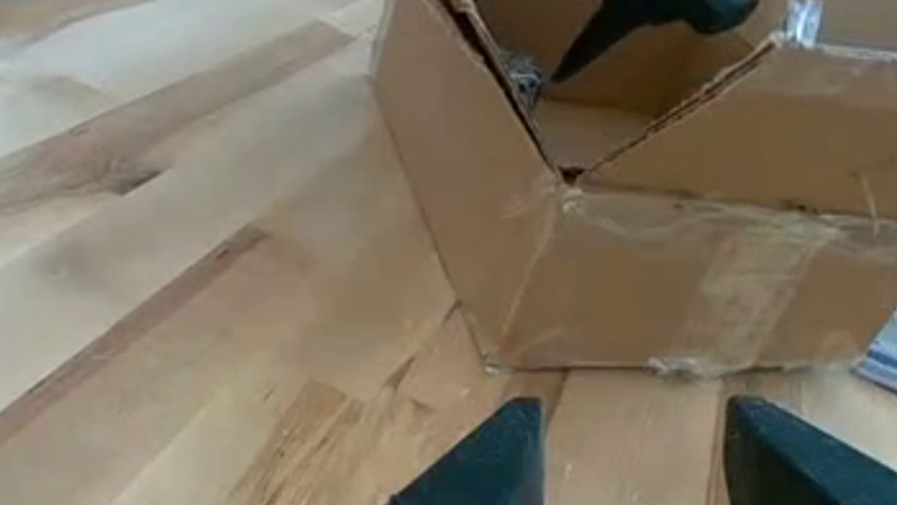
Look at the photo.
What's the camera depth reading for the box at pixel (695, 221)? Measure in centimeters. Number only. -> 31.0
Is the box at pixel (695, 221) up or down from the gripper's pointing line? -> down
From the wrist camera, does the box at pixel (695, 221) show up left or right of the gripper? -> right
